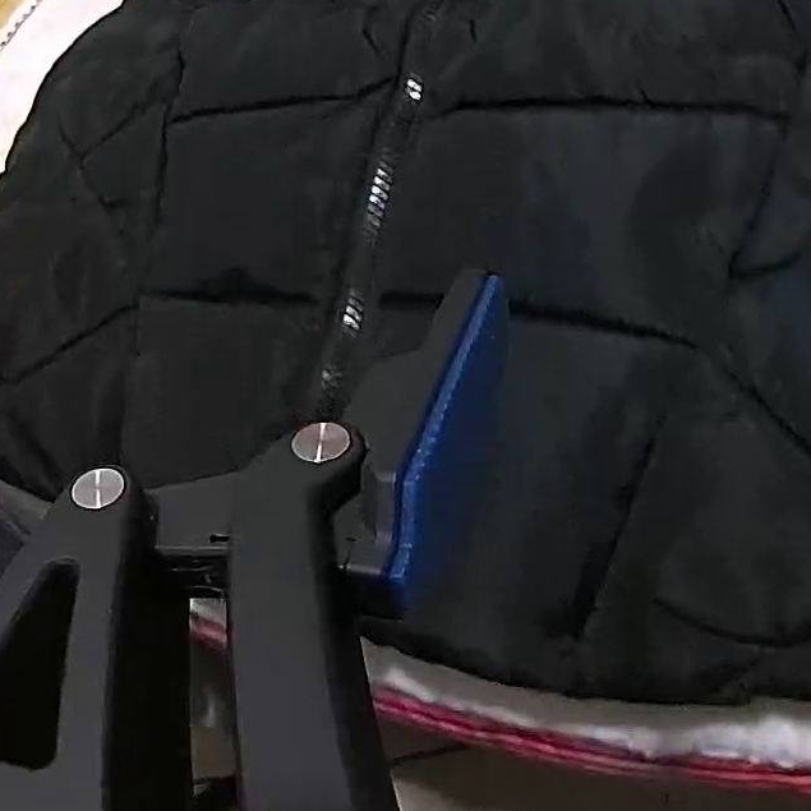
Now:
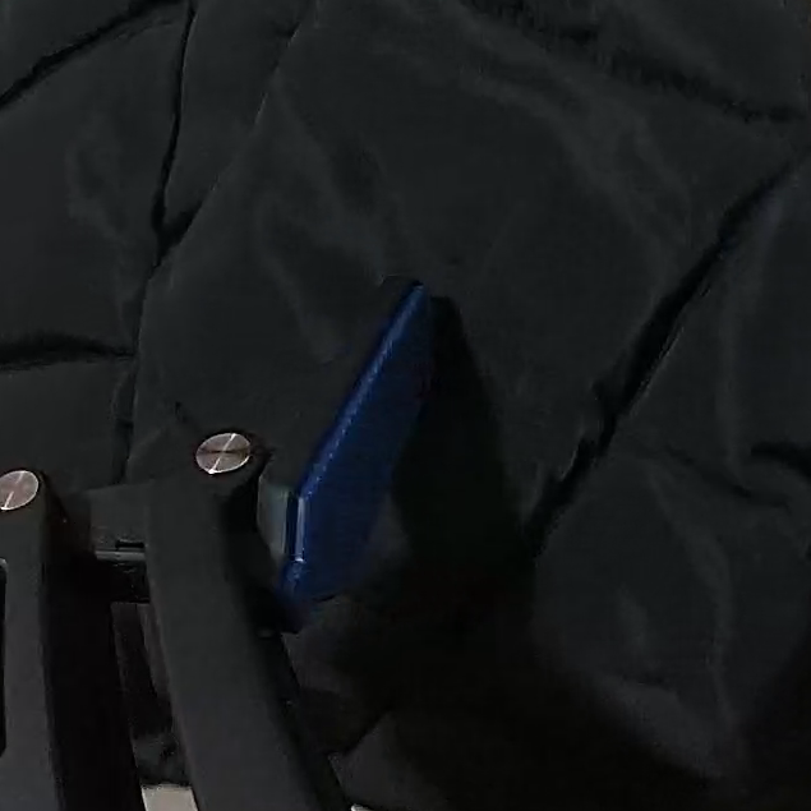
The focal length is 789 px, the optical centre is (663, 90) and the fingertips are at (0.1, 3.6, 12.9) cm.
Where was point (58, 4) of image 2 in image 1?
[623, 62]
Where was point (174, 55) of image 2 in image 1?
[765, 156]
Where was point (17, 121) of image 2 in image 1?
[545, 129]
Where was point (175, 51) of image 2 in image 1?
[767, 154]
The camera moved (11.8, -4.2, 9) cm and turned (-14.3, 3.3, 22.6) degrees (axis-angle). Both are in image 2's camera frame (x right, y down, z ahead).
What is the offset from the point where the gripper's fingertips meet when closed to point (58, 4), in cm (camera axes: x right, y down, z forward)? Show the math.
Match in image 1: (623, 62)
Lens distortion: too large to triangulate
Depth ≈ 16.4 cm
Right of the camera ≈ -16.2 cm
Down from the camera ≈ -2.3 cm
From the fingertips = (right, down, depth) - fingertips = (-16.2, -2.3, 16.4) - (0.1, 3.6, 12.9) = (-16.3, -5.9, 3.5) cm
Would the fingertips close on that exact spot? no
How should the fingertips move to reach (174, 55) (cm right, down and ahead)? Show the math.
Match in image 1: (765, 156)
Lens distortion: too large to triangulate
Depth ≈ 14.3 cm
Right of the camera ≈ -10.3 cm
Down from the camera ≈ -0.7 cm
From the fingertips = (right, down, depth) - fingertips = (-10.3, -0.7, 14.3) - (0.1, 3.6, 12.9) = (-10.4, -4.3, 1.4) cm
Would the fingertips close on that exact spot? no
